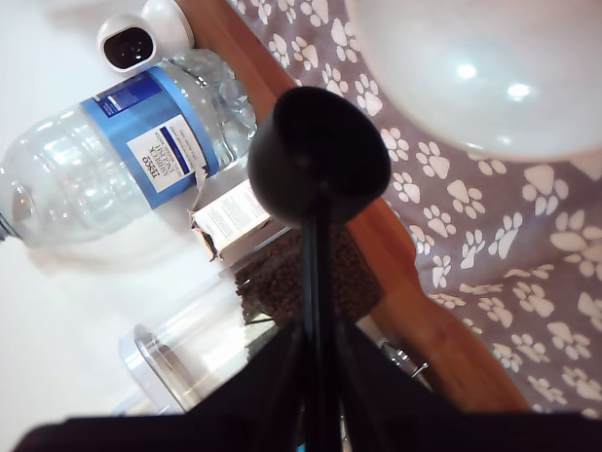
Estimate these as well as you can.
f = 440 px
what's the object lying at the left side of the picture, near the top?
a clear plastic water bottle
Next: the small black plastic measuring spoon at pixel 319,168 or the surface at 152,351, which is closer to the camera?
small black plastic measuring spoon at pixel 319,168
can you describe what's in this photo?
a black scoop is held up close to the camera over a white surface with a plastic bottle, a small box, a clear container and some brown pellets, next to a wooden edge and grey fabric with white paw prints.
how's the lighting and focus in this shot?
it's brightly lit with some glare, and the picture is a bit soft, especially the dark object up close.
